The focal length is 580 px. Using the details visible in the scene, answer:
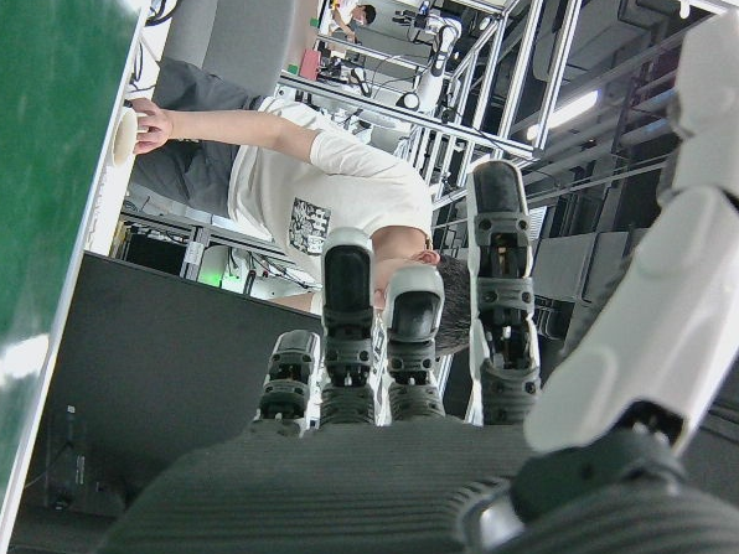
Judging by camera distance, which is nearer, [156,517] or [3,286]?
[156,517]

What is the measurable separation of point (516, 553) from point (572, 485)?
1.1 cm

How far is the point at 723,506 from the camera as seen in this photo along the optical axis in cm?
6.8

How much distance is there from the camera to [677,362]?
0.244ft

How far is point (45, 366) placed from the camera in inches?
8.82

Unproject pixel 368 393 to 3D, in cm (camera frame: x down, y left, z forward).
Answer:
(4.0, 0.0, 19.7)

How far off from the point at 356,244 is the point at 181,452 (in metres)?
0.515

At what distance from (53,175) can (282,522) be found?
15.4 cm

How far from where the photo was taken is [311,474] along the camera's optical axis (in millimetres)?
94

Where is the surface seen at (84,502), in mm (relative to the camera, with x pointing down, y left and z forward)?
(259, 326, 654)

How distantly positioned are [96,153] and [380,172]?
111.8cm

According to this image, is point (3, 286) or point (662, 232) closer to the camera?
point (662, 232)

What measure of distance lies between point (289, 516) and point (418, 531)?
19 mm

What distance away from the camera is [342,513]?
85 millimetres

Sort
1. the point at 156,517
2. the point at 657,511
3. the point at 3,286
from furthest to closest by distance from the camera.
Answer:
the point at 3,286
the point at 156,517
the point at 657,511

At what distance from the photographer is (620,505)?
6.6 centimetres

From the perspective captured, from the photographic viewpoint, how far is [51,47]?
0.165 metres

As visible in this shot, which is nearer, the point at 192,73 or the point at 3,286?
the point at 3,286

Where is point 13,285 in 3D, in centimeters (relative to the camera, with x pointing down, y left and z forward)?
(0.3, 11.1, 17.7)

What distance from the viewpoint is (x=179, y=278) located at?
566 millimetres

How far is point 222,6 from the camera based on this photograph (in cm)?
185.7

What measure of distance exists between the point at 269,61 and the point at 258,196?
2.134 feet

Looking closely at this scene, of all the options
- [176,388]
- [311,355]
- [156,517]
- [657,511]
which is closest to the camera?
[657,511]
